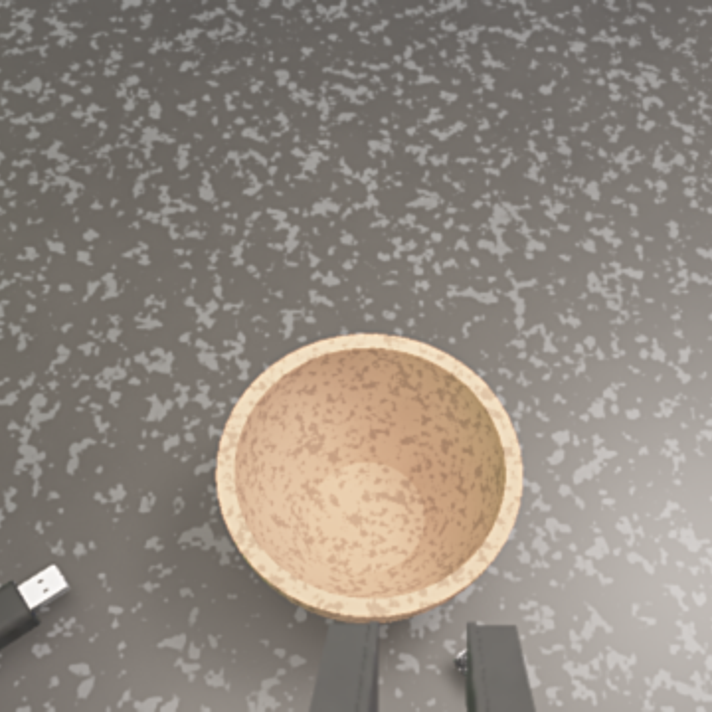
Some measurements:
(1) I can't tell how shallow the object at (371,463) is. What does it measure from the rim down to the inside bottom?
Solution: approx. 4.3 centimeters
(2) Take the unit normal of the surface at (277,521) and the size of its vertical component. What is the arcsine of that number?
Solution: approx. 36 deg
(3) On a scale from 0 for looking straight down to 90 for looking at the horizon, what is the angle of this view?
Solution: approx. 31 deg
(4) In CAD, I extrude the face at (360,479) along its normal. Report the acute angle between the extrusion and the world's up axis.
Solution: approx. 0 deg
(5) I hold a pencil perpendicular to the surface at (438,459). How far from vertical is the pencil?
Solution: approx. 53 deg
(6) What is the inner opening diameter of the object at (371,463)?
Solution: approx. 8.0 centimeters
